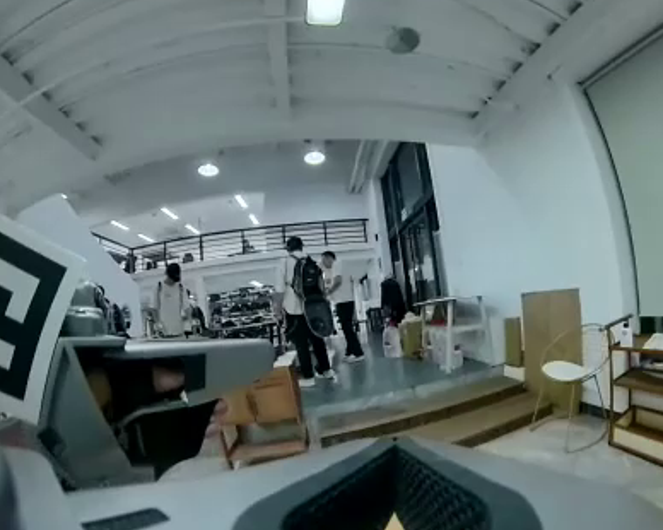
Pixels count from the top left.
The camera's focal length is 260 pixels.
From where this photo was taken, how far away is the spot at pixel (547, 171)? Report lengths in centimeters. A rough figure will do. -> 159 centimeters
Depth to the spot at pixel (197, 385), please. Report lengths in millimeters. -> 130 millimeters
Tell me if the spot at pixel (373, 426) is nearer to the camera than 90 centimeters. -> Nope
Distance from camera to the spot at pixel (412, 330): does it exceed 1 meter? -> Yep
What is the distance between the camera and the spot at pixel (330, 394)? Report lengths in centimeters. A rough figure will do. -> 225 centimeters
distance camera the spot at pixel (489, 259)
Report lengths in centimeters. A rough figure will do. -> 243 centimeters
